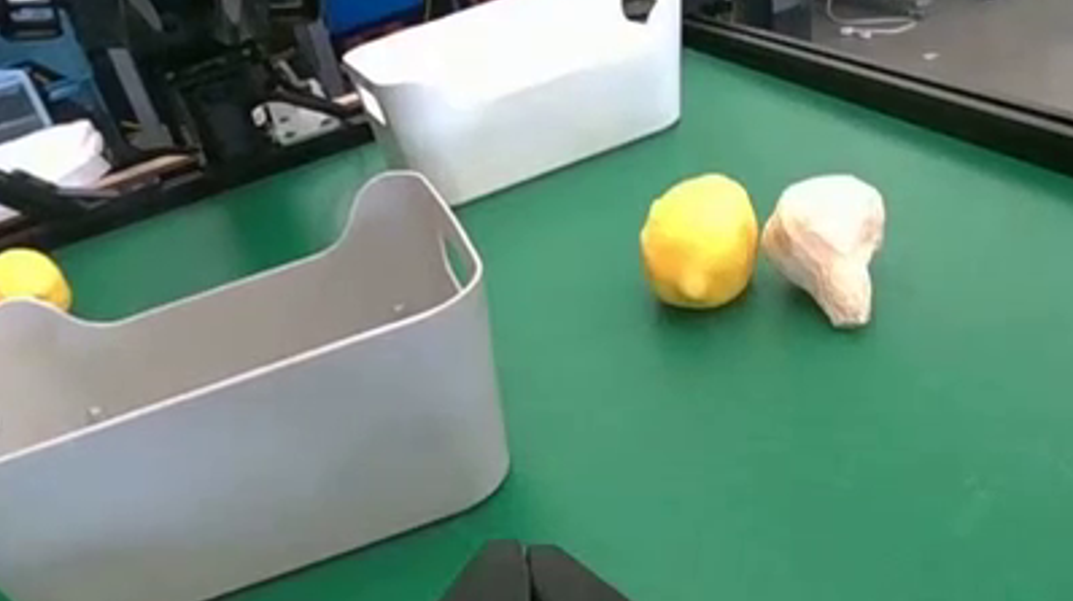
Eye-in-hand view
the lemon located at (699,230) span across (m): 0.05
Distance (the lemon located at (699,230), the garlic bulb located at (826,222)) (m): 0.05
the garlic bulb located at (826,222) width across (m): 0.04
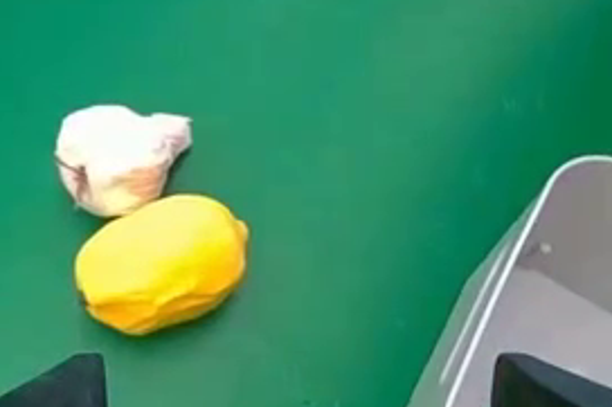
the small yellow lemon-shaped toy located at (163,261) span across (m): 0.04
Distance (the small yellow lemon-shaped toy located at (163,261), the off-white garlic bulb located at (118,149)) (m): 0.05
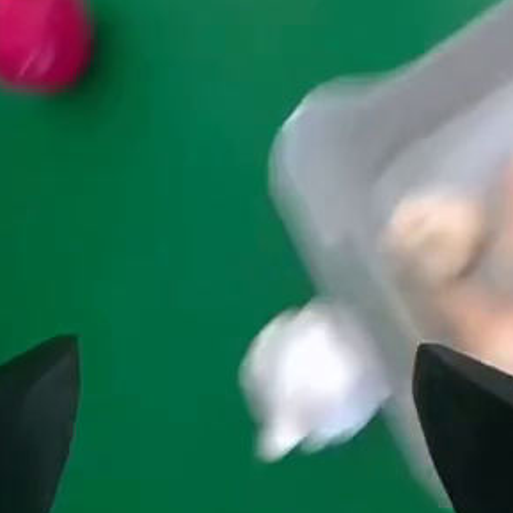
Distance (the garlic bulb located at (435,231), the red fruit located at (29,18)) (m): 0.23
